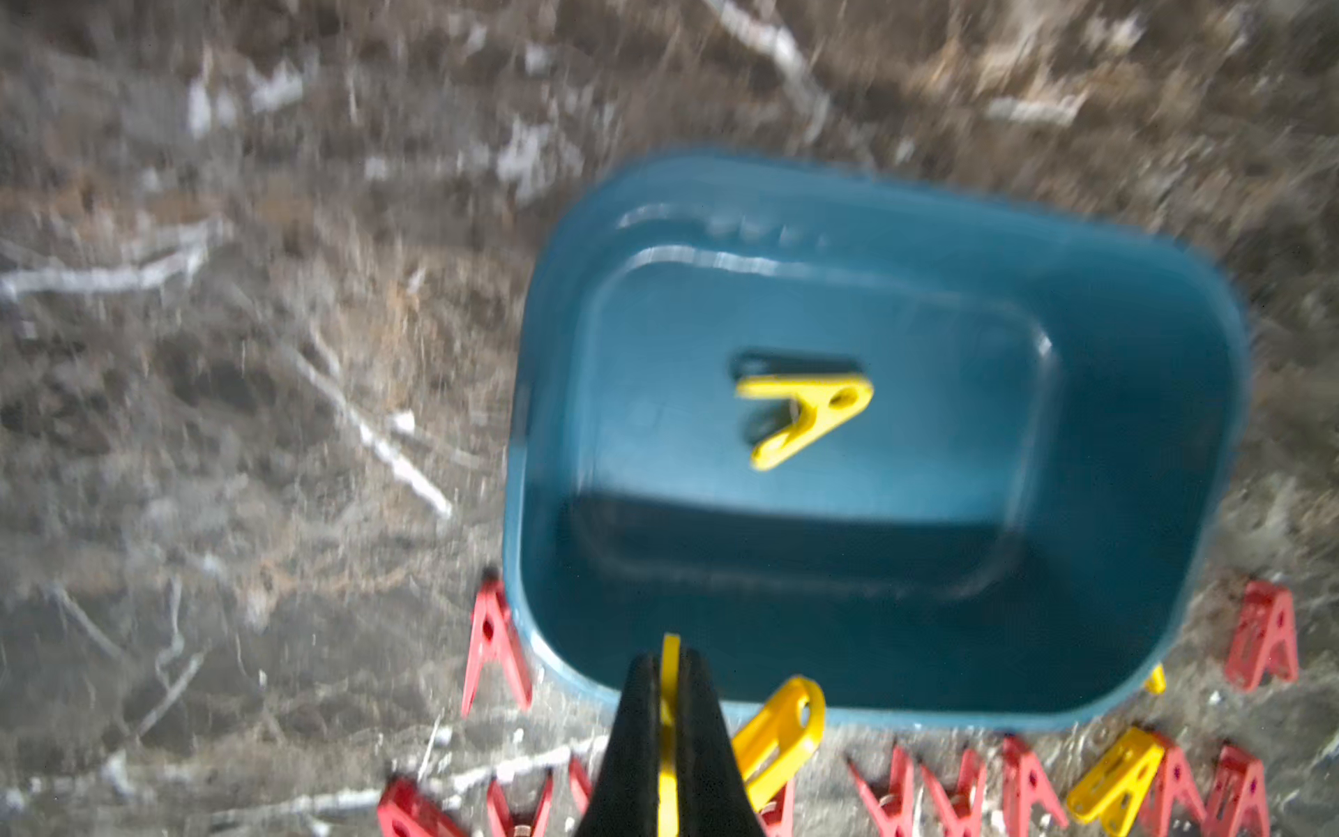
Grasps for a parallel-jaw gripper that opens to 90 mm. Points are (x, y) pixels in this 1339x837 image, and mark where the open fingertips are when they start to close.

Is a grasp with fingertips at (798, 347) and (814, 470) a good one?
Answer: Yes

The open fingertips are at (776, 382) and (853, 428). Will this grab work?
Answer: No

